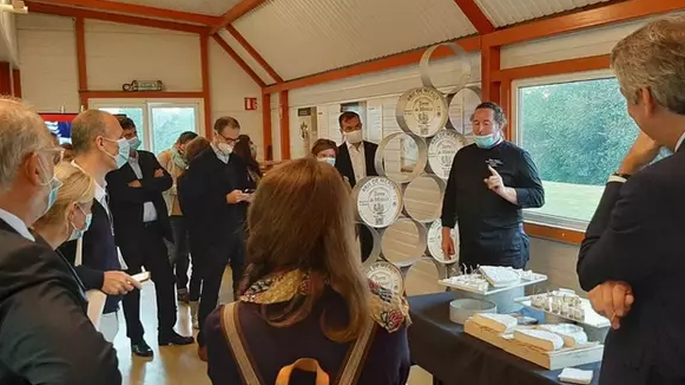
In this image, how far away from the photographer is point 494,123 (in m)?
3.87

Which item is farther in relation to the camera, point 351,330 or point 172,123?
point 172,123

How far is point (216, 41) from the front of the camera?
9904 mm

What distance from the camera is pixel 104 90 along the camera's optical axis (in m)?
9.29

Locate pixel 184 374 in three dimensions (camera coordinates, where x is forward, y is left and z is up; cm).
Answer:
(420, 102, -118)

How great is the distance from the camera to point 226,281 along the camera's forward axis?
6.94m

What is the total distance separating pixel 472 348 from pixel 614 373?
4.05ft

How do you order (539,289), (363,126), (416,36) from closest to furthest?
(539,289)
(416,36)
(363,126)

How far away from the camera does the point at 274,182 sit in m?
1.37

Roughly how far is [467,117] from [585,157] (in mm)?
1114

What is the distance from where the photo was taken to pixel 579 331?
236 cm

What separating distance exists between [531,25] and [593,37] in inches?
18.7

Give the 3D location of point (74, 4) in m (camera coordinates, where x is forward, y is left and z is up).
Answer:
(8.23, 3.37, 2.37)

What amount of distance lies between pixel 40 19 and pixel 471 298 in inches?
320

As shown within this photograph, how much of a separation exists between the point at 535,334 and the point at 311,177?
1.34m

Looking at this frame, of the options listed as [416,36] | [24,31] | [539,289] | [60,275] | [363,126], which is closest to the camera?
[60,275]

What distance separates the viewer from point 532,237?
14.9 ft

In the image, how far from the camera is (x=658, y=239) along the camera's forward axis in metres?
1.26

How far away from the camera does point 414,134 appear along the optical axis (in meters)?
4.58

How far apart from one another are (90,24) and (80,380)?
908 centimetres

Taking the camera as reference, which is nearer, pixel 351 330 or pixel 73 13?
pixel 351 330

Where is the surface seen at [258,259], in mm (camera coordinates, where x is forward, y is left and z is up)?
(1361, 175, -139)
